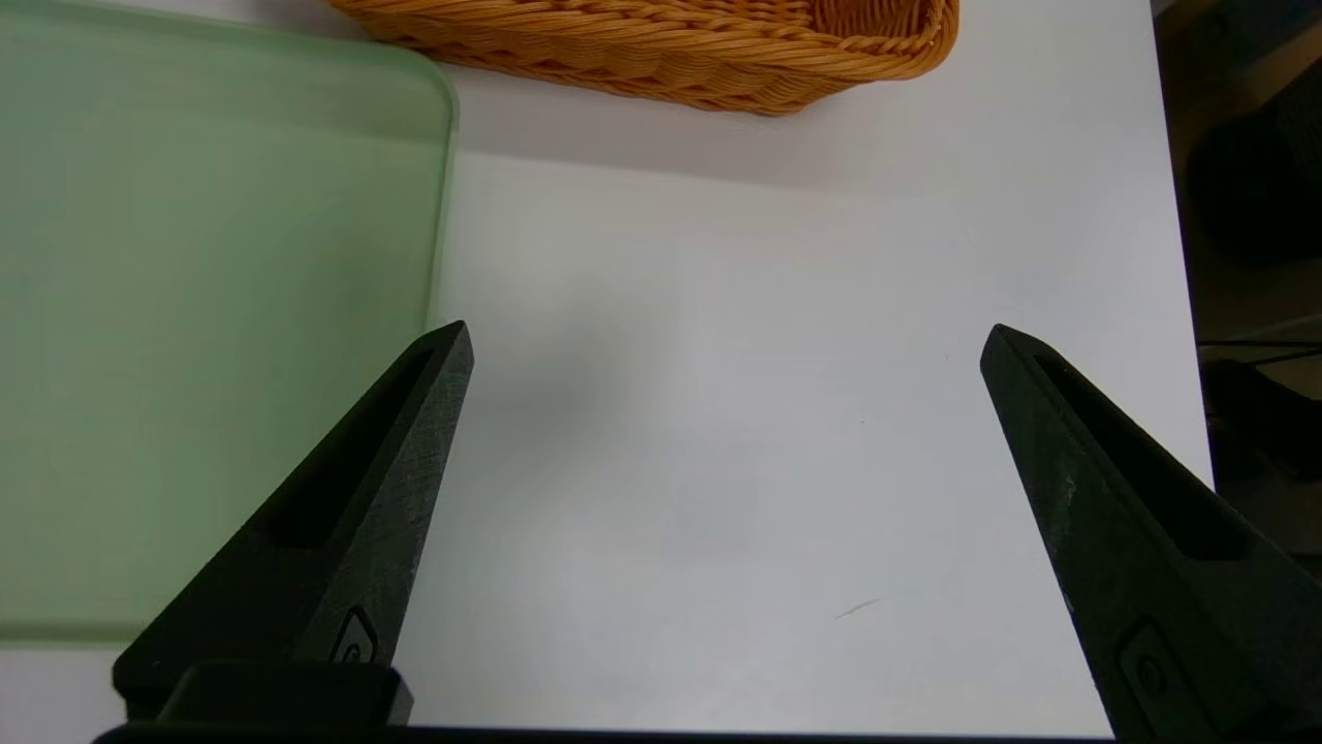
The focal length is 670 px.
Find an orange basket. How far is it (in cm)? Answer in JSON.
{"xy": [683, 51], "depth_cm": 26.0}
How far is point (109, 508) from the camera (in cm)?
26.3
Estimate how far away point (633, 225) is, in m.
0.329
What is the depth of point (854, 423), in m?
0.324
